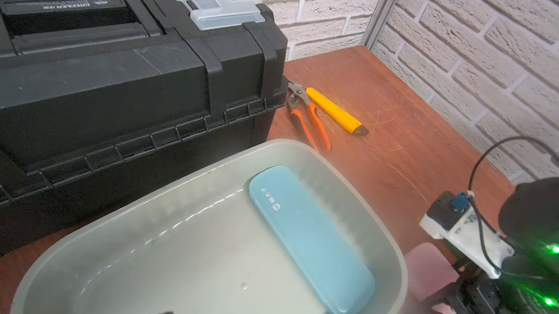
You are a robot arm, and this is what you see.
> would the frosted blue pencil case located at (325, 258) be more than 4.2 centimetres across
yes
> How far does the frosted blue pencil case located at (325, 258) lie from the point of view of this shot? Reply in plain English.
The frosted blue pencil case located at (325, 258) is at a depth of 32.5 centimetres.
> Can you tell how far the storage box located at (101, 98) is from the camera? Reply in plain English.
The z-distance from the camera to the storage box located at (101, 98) is 20.2 centimetres.
